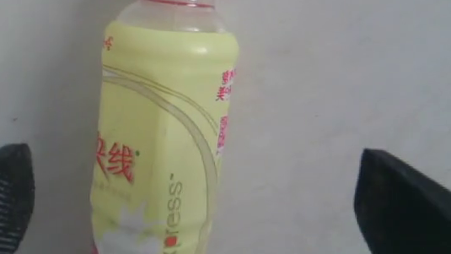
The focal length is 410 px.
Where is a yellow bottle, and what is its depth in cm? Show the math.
Pixel: (169, 53)
Endpoints: (100, 112), (226, 122)
Size in pixels = sqrt((226 - 100)^2 + (122 - 112)^2) = 126 px
Real size ≈ 5.6 cm
Distance from the camera = focal length * real size / size in pixels = 410 * 5.6 / 126 = 18.2 cm
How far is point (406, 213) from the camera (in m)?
0.09
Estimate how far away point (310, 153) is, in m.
0.23
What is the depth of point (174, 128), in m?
0.17
